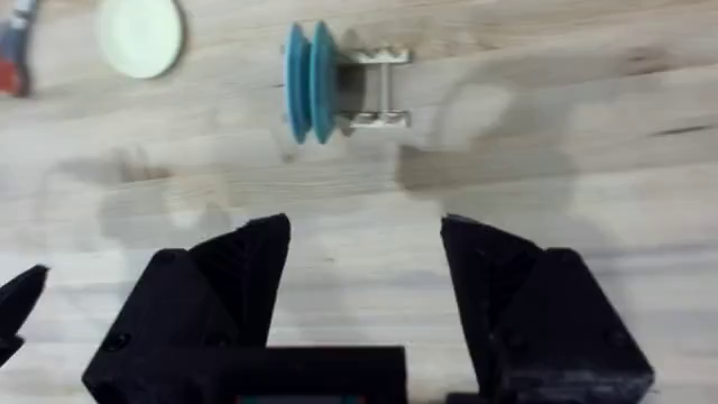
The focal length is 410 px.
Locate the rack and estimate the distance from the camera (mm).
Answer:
(380,90), 445 mm

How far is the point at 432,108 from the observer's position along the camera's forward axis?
1.438 feet

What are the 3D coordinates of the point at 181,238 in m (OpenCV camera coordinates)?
(-0.240, 0.056, 0.540)

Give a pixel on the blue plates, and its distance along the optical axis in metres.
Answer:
[303, 81], 0.359 metres

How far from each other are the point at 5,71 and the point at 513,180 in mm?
658

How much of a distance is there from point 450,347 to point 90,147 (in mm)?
530

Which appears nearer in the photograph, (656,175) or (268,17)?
(656,175)

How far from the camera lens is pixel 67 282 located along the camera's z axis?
60.0cm

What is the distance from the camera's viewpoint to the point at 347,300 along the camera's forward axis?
498 millimetres

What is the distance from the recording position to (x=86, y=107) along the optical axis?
0.538 meters

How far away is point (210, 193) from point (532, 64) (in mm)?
399

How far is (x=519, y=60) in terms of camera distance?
41.1 centimetres

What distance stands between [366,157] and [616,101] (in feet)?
0.839

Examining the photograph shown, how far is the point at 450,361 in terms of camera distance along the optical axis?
47.9 centimetres

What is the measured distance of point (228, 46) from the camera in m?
0.479

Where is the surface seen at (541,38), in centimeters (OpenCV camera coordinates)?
(17.5, -15.5, 40.4)

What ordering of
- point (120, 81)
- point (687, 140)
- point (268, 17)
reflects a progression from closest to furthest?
point (687, 140) → point (268, 17) → point (120, 81)

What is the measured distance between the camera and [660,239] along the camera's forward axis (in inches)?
16.00

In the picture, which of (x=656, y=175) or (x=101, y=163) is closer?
(x=656, y=175)
